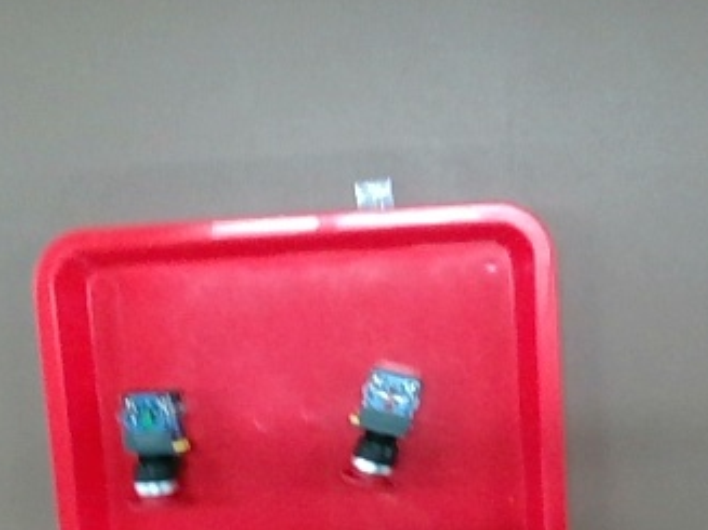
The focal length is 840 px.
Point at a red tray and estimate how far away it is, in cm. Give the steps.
Location: (267, 316)
Edges: (51, 432), (561, 401)
Span in the image = √((561 − 51)² + (432 − 401)²) = 511 px
True span ≈ 32.9 cm
Depth = focal length × true span / span in the image = 840 × 32.9 / 511 = 54.1 cm
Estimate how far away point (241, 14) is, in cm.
53.9
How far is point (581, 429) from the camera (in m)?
0.567
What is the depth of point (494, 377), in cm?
56.3
